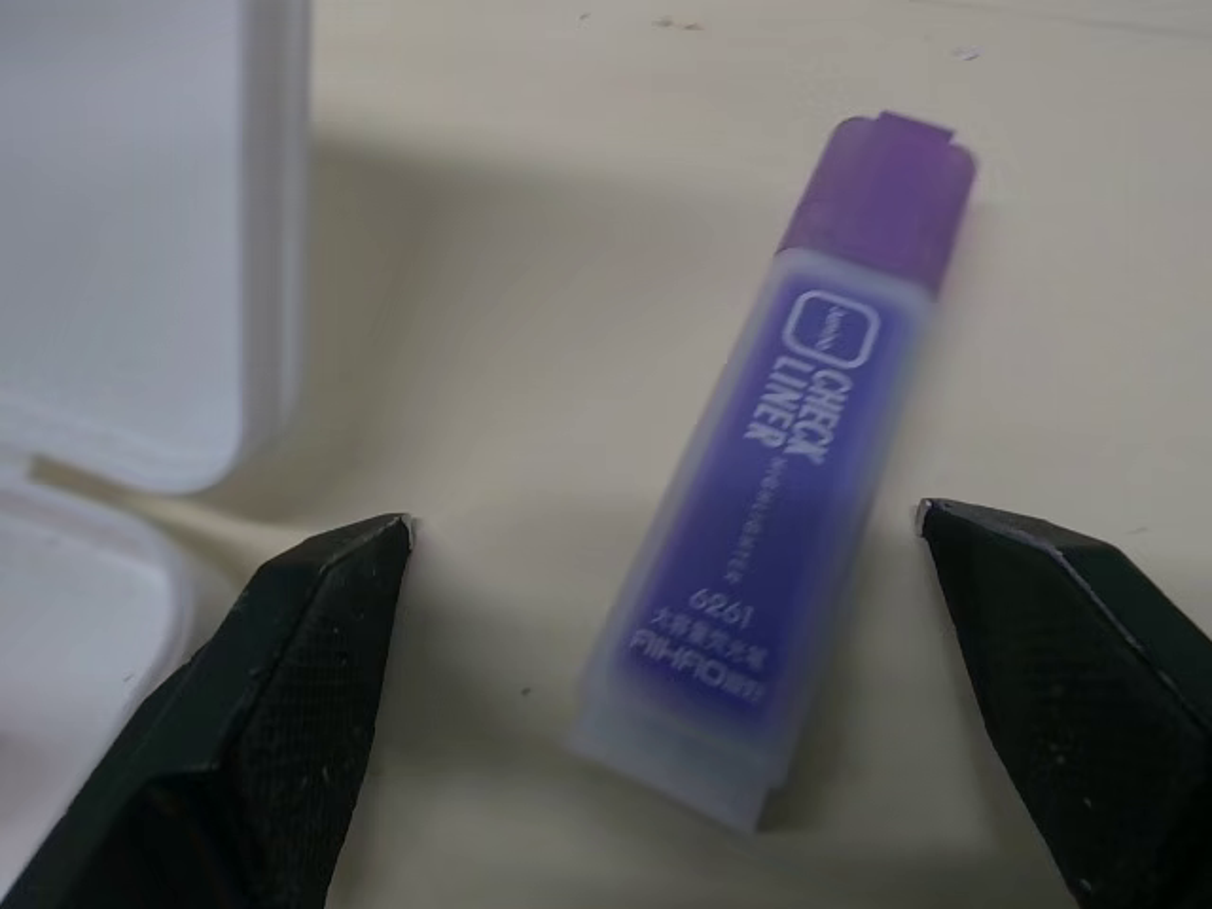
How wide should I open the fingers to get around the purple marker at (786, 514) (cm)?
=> 2.4 cm
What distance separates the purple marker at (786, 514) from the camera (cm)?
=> 8.7 cm
